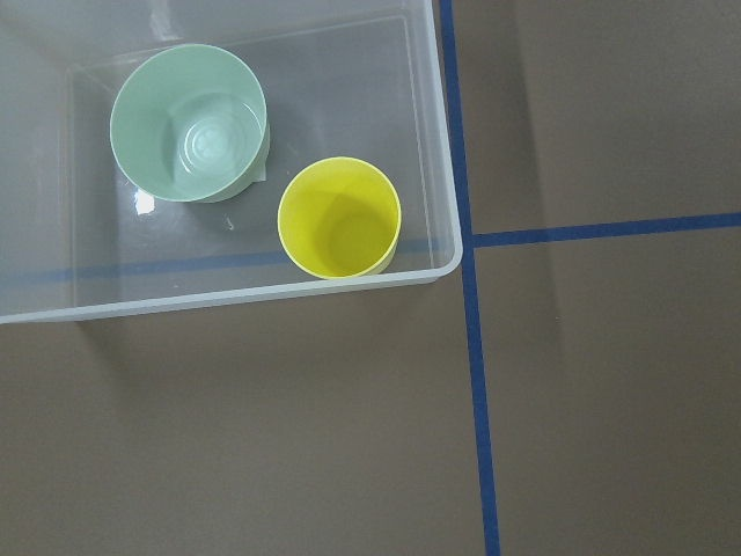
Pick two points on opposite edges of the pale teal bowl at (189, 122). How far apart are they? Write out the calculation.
Actual size ≈ 11.7 cm
Opposite edges: (189, 44), (189, 202)
Size in pixels = 202 - 44 = 158 px
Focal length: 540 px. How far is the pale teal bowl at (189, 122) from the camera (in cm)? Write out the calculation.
Depth = focal length × actual size / size in pixels = 540 × 11.7 / 158 = 40.0 cm
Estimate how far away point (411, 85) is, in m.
0.421
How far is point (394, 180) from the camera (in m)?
0.416
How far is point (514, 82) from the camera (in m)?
0.411
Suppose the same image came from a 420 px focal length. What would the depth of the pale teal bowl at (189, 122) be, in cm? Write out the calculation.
Depth = focal length × actual size / size in pixels = 420 × 11.7 / 158 = 31.1 cm
